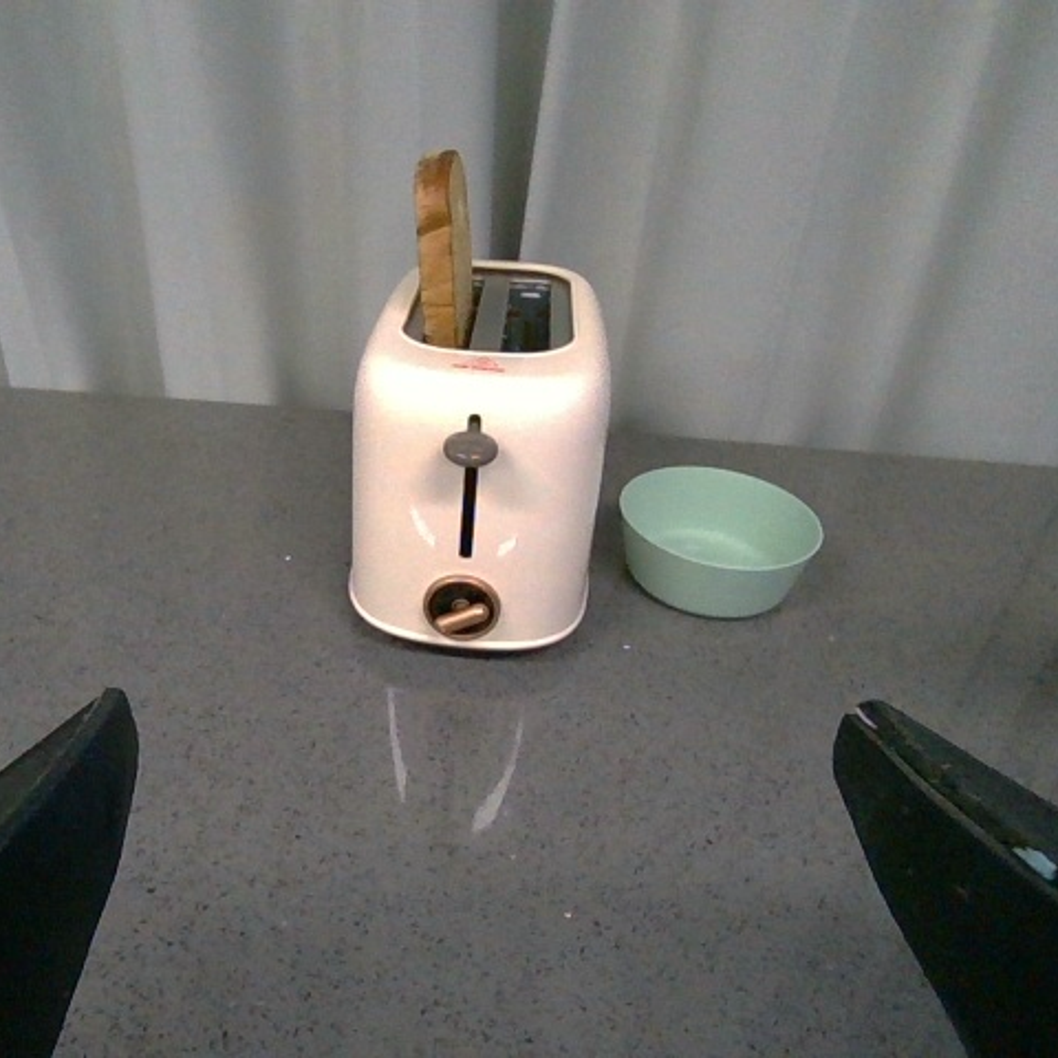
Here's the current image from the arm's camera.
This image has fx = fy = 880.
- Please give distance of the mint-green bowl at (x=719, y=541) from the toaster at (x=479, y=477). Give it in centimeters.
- 25.2 centimeters
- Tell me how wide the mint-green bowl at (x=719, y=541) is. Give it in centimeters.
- 11.4 centimeters
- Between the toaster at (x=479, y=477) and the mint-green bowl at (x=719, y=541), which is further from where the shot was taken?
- The mint-green bowl
